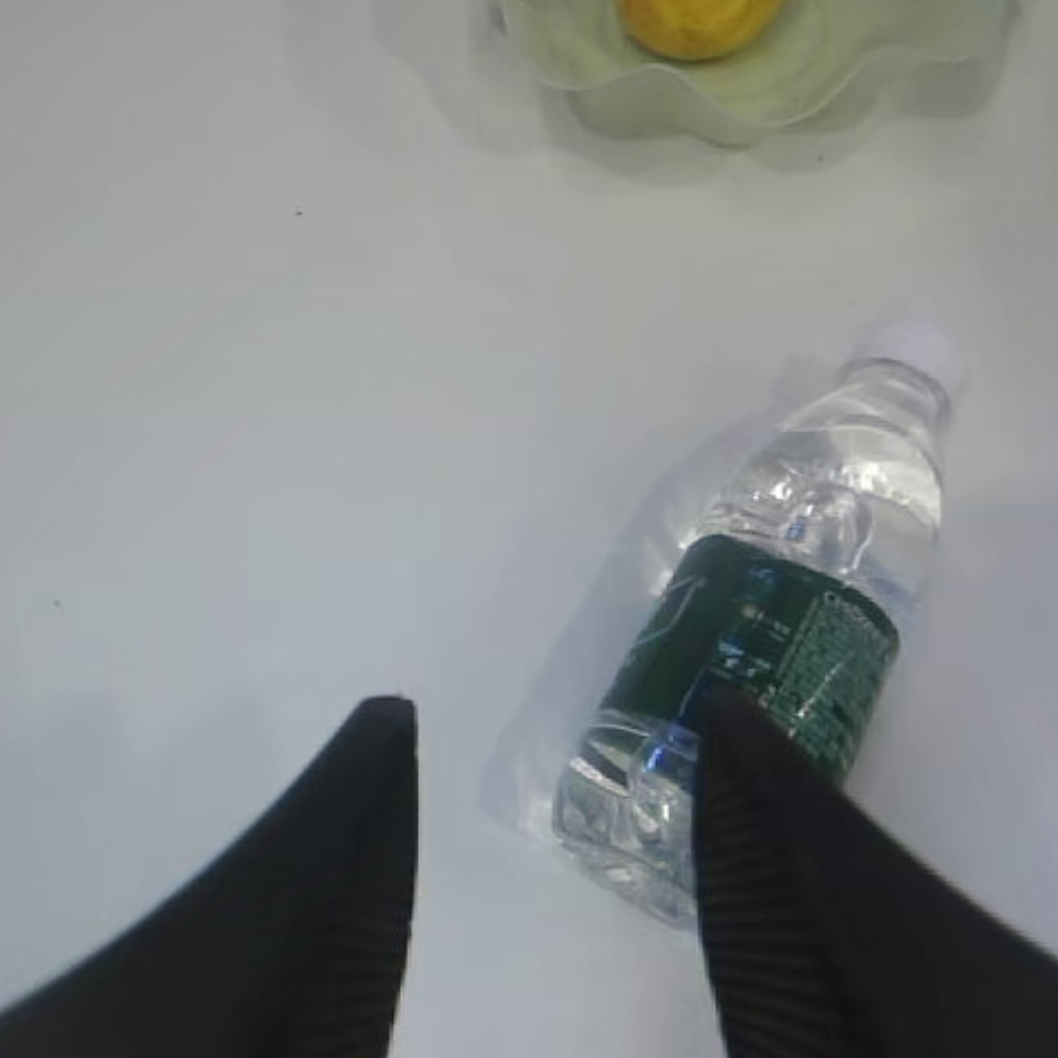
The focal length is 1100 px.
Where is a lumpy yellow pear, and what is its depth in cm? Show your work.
Position in the image: (665, 23)
Endpoints: (625, 22), (770, 22)
Size in pixels = 770 − 625 = 145 px
Actual size ≈ 5.4 cm
Distance = focal length × actual size ÷ size in pixels = 1100 × 5.4 ÷ 145 = 41.0 cm
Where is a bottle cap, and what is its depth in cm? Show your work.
Position in the image: (915, 343)
Endpoints: (872, 336), (965, 374)
Size in pixels = √((965 − 872)² + (374 − 336)²) = 100 px
Actual size ≈ 2.8 cm
Distance = focal length × actual size ÷ size in pixels = 1100 × 2.8 ÷ 100 = 30.8 cm
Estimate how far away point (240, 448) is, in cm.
35.6
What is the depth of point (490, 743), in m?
0.307
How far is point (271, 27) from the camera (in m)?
0.454
